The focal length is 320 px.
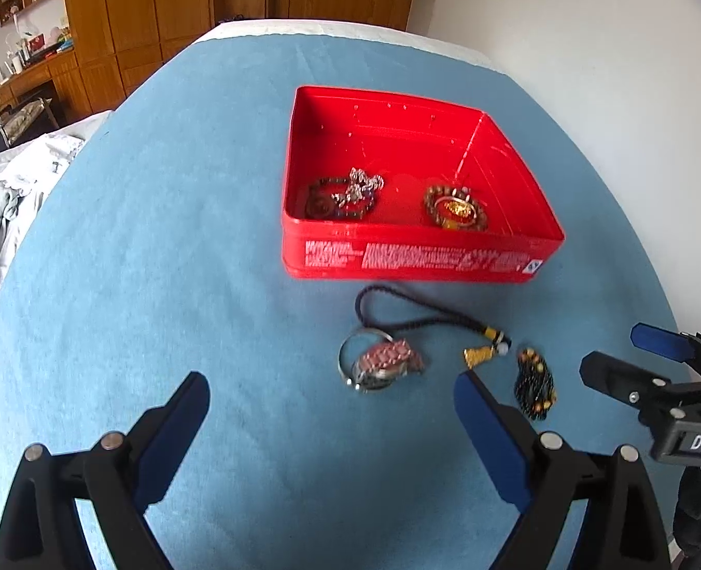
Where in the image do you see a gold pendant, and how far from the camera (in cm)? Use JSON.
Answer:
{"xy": [479, 355], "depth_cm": 23.8}

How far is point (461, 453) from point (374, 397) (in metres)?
0.078

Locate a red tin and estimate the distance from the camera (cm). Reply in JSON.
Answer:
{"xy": [414, 261], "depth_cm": 24.6}

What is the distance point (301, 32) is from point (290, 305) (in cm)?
86.0

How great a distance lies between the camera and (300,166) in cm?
32.3

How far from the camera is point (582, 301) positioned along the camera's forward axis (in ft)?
0.961

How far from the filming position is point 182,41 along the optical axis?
136.1 cm

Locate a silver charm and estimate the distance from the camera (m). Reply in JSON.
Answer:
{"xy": [348, 197], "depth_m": 0.308}

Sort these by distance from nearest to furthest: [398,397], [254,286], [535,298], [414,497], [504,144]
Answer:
[414,497]
[398,397]
[254,286]
[535,298]
[504,144]

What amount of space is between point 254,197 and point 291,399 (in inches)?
7.80

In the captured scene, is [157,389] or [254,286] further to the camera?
[254,286]

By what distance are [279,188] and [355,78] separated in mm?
351

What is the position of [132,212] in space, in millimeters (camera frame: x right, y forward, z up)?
(-227, 272, 78)

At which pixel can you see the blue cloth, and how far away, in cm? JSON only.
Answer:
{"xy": [176, 209], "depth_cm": 28.0}

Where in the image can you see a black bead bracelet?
(533, 380)

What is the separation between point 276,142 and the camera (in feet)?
1.159

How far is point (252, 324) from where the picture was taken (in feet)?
0.751

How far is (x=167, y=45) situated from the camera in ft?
4.427

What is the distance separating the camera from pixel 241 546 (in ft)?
0.466

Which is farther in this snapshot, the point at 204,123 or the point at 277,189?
the point at 204,123

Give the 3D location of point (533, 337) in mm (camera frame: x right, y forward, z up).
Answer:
(170, 258, -48)

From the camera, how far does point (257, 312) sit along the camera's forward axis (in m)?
0.234

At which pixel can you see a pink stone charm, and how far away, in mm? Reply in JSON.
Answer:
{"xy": [380, 360], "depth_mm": 213}
